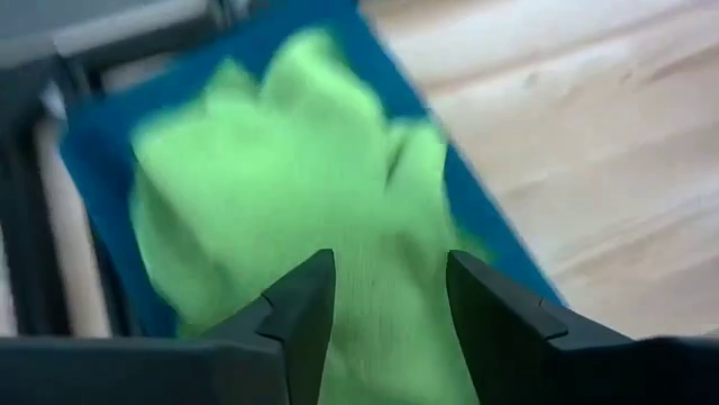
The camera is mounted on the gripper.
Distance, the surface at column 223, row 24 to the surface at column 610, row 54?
30.4 cm

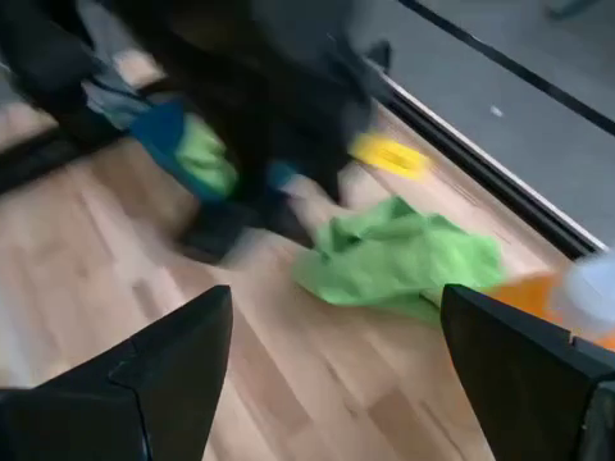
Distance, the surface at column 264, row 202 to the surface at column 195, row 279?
23.7 cm

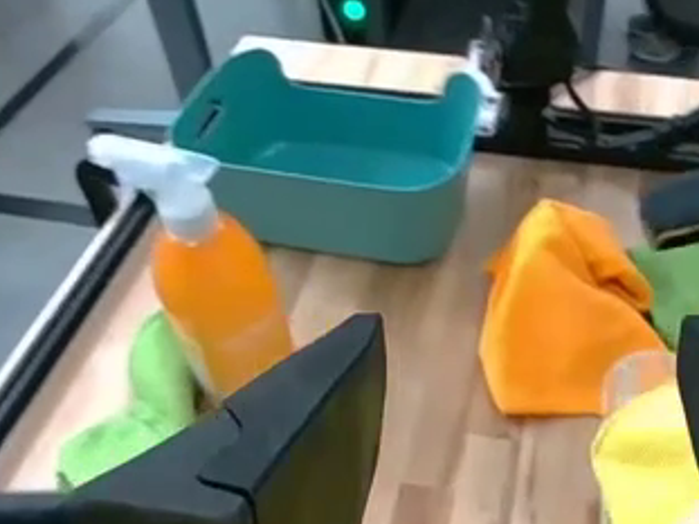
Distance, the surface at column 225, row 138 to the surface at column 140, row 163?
33.0 cm

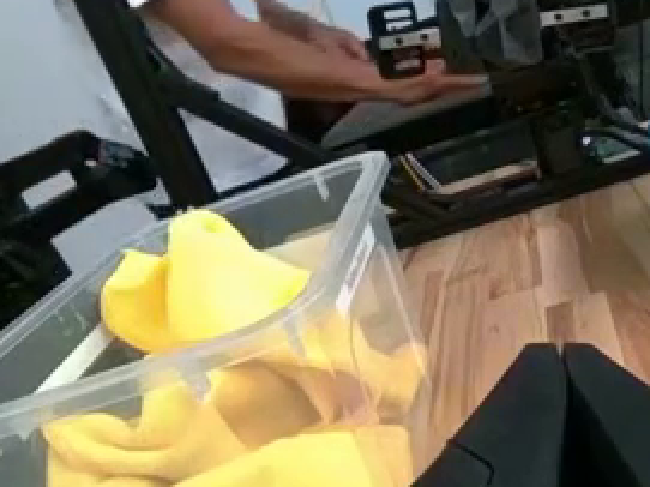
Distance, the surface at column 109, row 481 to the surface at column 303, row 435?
7.9 cm

